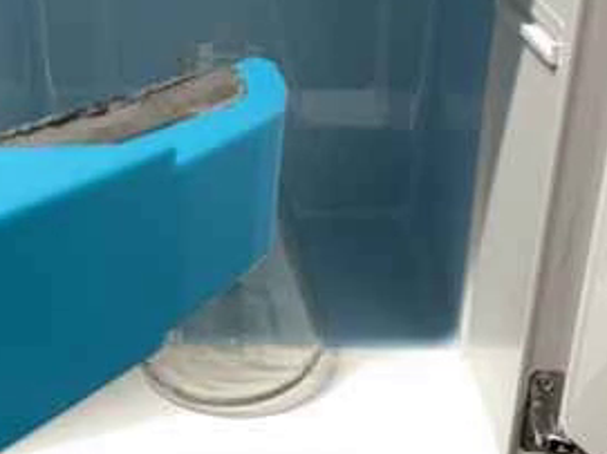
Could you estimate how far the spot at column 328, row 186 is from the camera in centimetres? 51.5
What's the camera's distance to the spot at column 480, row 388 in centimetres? 38.8
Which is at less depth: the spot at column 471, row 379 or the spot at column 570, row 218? spot at column 570, row 218
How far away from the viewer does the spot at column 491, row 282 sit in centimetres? 37.2
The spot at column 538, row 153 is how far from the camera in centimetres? 31.4
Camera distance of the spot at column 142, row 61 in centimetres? 48.1
